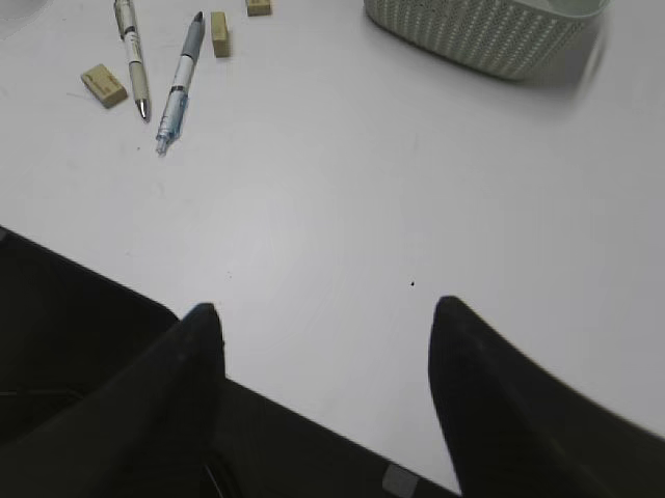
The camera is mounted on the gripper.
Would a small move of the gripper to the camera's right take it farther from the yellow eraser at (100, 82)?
Yes
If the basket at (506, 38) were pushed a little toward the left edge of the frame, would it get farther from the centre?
No
